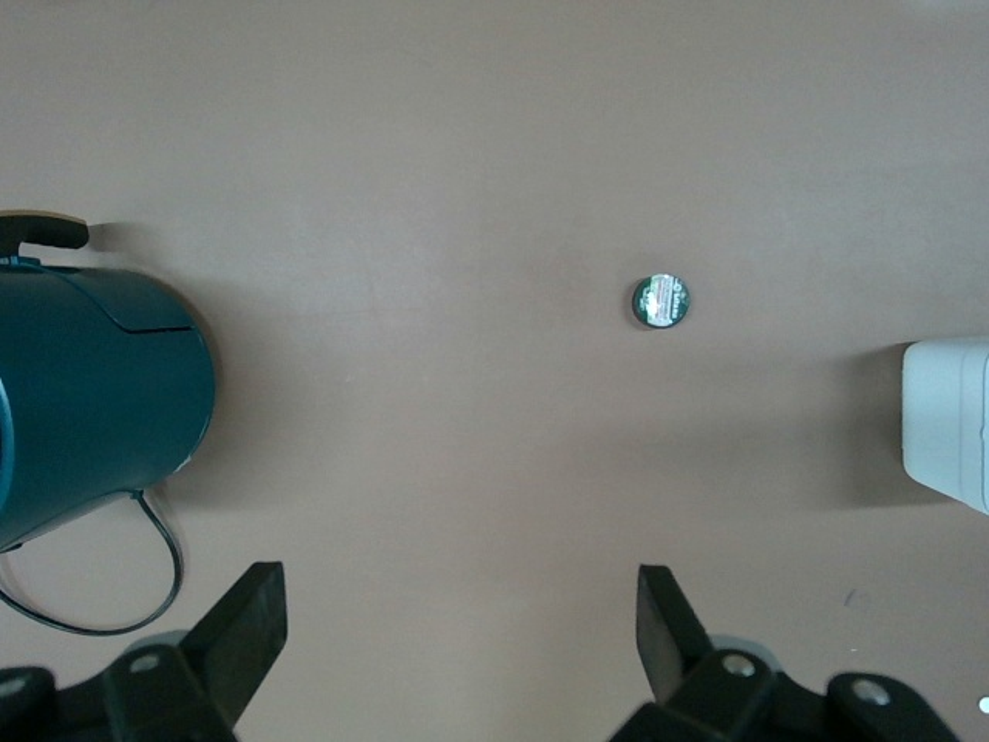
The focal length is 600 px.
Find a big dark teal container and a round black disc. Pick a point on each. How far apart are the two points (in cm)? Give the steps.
Big dark teal container: pixel (93, 402), depth ≈ 44.1 cm
Round black disc: pixel (662, 302), depth ≈ 57.9 cm
Offset across the image ≈ 46.8 cm
Depth offset = 57.9 - 44.1 = 13.8 cm
Straight-line distance = √(offset across the image² + depth offset²) = √(46.8² + 13.8²) = 48.8 cm
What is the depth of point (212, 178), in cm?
60.5
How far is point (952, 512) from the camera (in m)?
0.605
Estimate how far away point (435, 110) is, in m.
0.588
